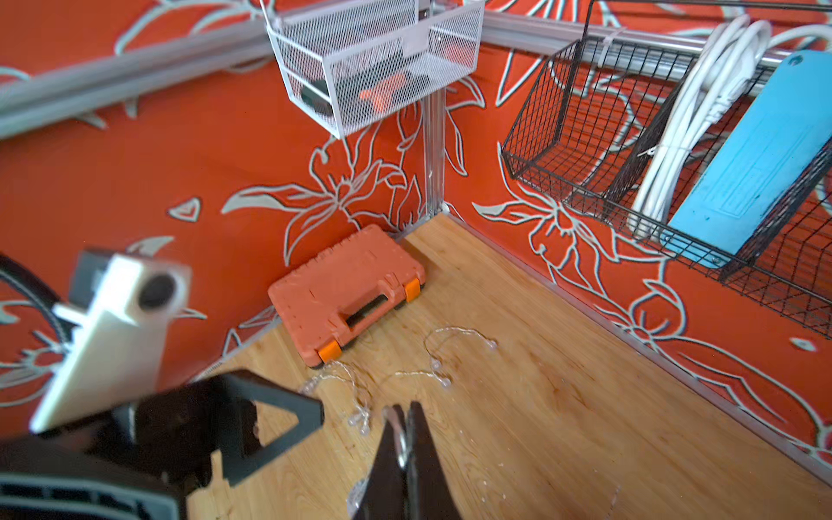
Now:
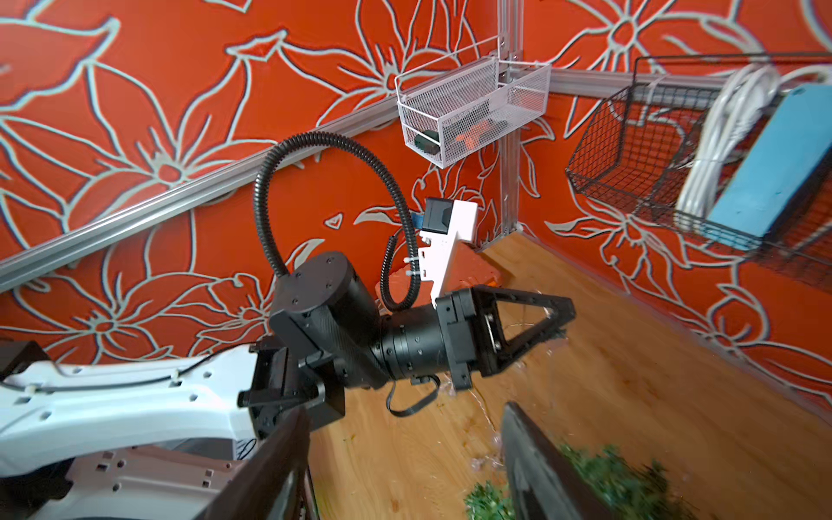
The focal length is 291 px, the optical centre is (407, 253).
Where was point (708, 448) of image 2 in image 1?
[633, 460]
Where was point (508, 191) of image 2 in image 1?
[432, 166]
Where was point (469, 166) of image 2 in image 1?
[385, 134]
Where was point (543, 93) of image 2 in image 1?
[473, 41]
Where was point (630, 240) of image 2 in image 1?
[560, 229]
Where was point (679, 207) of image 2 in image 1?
[636, 207]
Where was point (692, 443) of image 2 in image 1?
[619, 456]
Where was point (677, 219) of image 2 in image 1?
[634, 223]
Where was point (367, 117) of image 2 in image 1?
[217, 47]
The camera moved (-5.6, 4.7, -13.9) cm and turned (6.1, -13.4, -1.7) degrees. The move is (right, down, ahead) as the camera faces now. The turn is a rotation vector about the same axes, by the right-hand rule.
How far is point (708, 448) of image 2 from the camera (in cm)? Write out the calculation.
Same point in image 1: (633, 460)
Lens distortion: small, but non-square pixels can throw off triangulation
Estimated depth ≈ 42.9 cm
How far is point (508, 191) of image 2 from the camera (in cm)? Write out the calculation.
Same point in image 1: (432, 166)
Lens distortion: small
Without the rotation = (432, 166) rotated by (-6.1, 13.4, 1.7) degrees = (504, 197)
Disparity in y = 197 - 191 = 6 px, too small to triangulate
Estimated depth ≈ 82.9 cm
